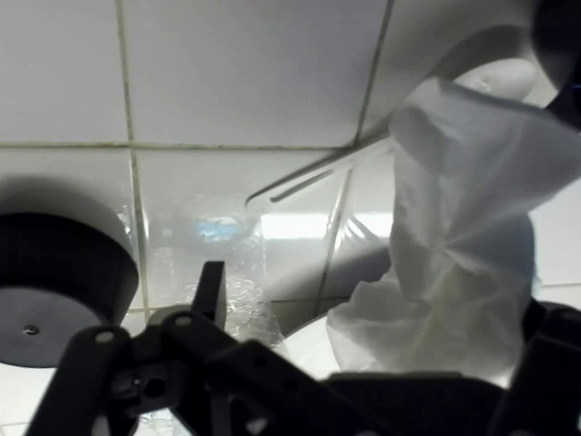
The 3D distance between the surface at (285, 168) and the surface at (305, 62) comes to 5.4 cm.
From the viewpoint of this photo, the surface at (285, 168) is 22.8 cm away.
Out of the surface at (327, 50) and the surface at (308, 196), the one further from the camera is the surface at (308, 196).
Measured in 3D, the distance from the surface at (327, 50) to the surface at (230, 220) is 9.9 cm.
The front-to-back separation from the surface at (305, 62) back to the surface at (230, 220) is 4.2 cm.
